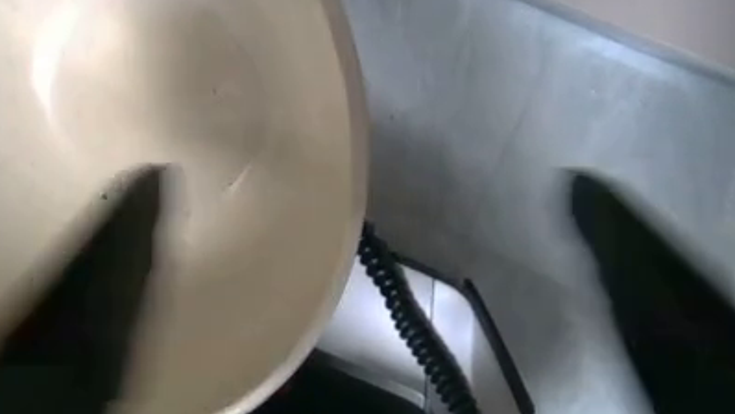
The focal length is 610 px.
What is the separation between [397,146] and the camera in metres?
0.741

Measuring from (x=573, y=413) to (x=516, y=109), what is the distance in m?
0.364

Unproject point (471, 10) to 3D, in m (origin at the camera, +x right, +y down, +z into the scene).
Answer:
(0.121, -0.233, 0.724)

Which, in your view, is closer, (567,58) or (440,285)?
(440,285)

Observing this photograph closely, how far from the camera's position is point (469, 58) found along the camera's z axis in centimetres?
72.7

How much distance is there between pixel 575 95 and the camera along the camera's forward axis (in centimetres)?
71.9

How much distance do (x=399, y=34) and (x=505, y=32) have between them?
0.124 metres

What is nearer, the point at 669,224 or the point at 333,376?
the point at 333,376

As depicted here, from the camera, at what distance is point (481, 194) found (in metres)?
0.735

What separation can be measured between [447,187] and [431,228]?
5.3 cm

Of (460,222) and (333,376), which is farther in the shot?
(460,222)

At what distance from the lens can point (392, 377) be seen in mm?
509

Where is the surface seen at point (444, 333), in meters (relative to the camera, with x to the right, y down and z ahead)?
(0.060, 0.103, 0.495)

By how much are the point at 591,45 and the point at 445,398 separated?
17.92 inches

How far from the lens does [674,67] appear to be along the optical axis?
0.703 meters

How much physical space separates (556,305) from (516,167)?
0.559ft

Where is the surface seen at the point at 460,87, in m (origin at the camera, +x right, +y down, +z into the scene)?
(0.109, -0.142, 0.730)

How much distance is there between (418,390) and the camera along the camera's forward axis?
0.508 m

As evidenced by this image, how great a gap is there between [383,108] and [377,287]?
31.2cm

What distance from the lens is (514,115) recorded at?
72.7 centimetres

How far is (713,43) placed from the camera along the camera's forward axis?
59.1 centimetres
